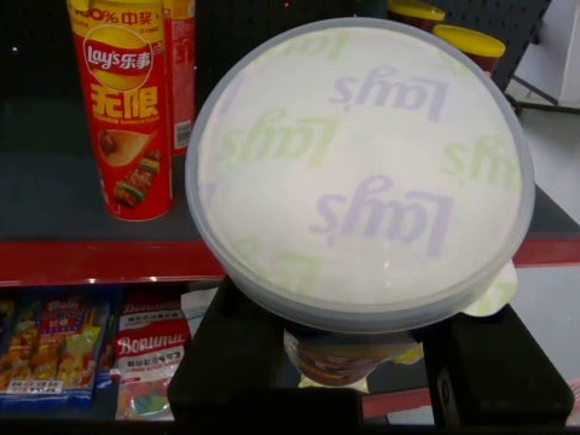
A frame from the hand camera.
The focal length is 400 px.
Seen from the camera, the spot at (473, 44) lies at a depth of 0.354 meters.
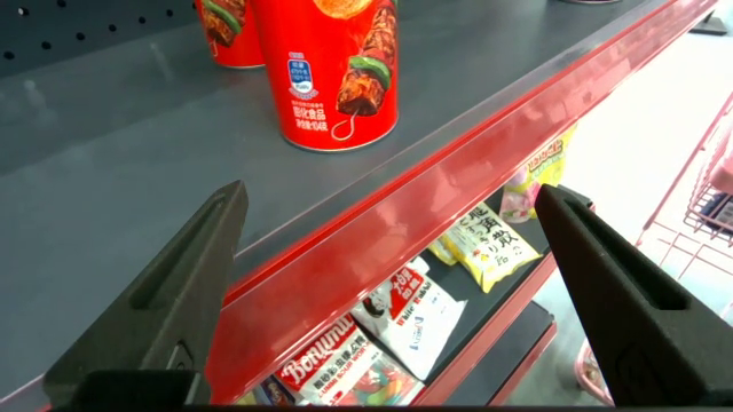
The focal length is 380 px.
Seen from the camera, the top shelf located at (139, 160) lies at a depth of 0.201 meters.
